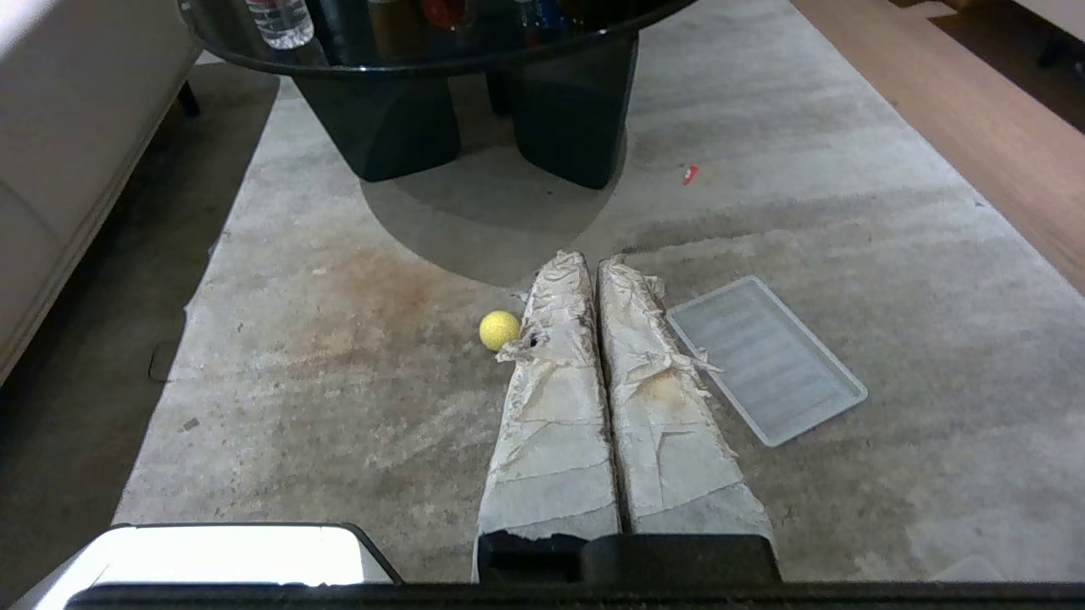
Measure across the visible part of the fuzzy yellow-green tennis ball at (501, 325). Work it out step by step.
Physical size ≈ 6.5 cm
Opposite edges: (481, 339), (515, 317)
Size in pixels = √((515 − 481)² + (339 − 317)²) = 40 px
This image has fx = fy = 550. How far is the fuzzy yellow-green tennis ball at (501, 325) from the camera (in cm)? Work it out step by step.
Depth = focal length × physical size ÷ size in pixels = 550 × 6.5 ÷ 40 = 89.4 cm
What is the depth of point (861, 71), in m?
1.37
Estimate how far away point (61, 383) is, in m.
0.96
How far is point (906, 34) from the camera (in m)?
1.46
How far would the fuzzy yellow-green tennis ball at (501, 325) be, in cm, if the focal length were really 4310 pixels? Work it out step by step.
Depth = focal length × physical size ÷ size in pixels = 4310 × 6.5 ÷ 40 = 700.4 cm
